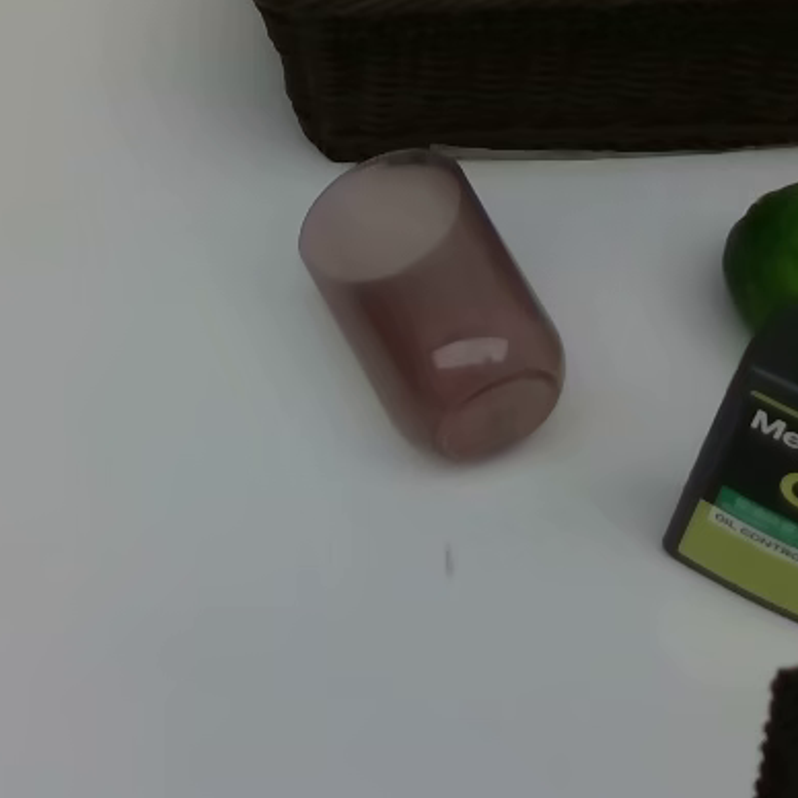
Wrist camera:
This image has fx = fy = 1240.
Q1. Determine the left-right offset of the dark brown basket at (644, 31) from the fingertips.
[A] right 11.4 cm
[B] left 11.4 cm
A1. [A] right 11.4 cm

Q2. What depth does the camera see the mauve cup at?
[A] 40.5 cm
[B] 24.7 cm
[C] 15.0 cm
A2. [A] 40.5 cm

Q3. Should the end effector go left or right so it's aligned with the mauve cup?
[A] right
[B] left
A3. [A] right

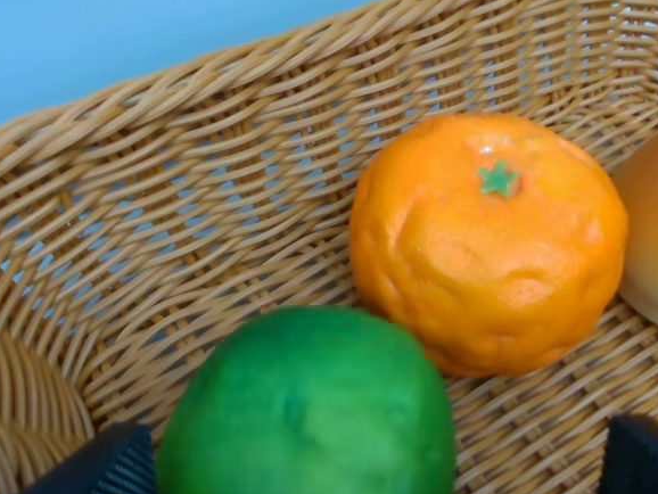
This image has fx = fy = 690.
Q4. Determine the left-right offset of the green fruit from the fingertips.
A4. Left 1.1 cm.

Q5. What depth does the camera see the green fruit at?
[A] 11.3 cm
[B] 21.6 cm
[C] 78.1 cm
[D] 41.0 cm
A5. [A] 11.3 cm

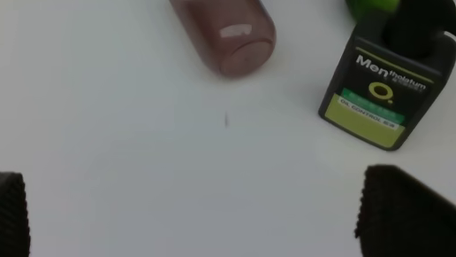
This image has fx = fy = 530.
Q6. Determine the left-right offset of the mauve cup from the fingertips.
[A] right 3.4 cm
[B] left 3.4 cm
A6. [A] right 3.4 cm

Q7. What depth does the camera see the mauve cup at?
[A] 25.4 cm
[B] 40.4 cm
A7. [B] 40.4 cm

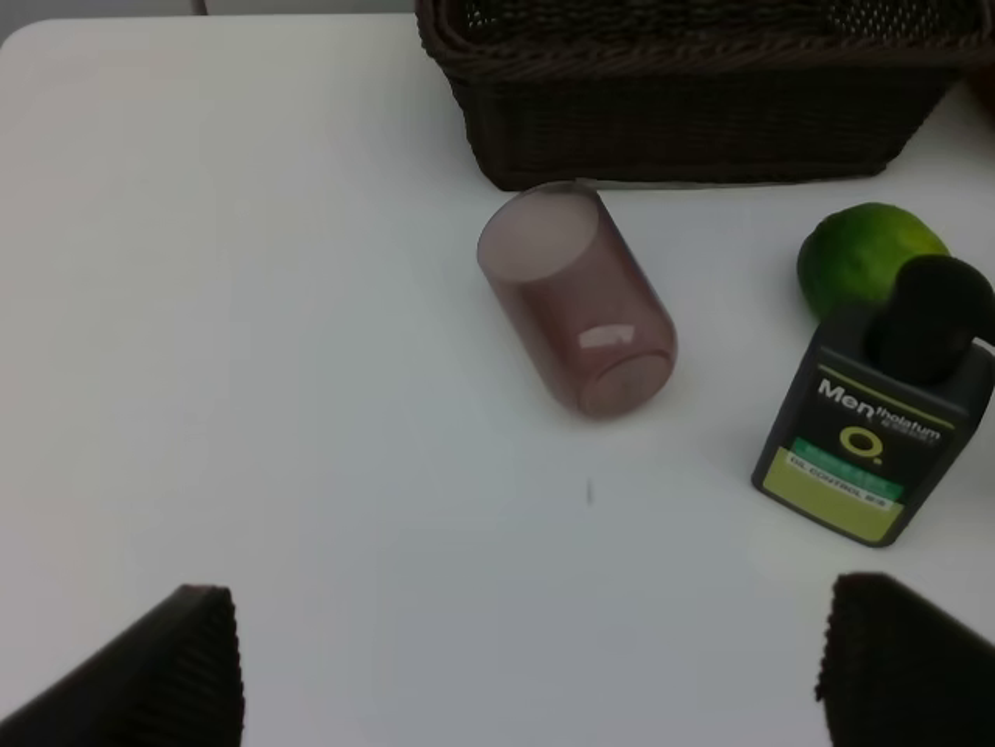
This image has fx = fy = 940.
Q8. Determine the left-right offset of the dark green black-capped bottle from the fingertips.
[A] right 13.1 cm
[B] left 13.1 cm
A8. [A] right 13.1 cm

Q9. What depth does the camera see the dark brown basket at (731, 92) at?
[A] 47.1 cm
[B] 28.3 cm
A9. [A] 47.1 cm

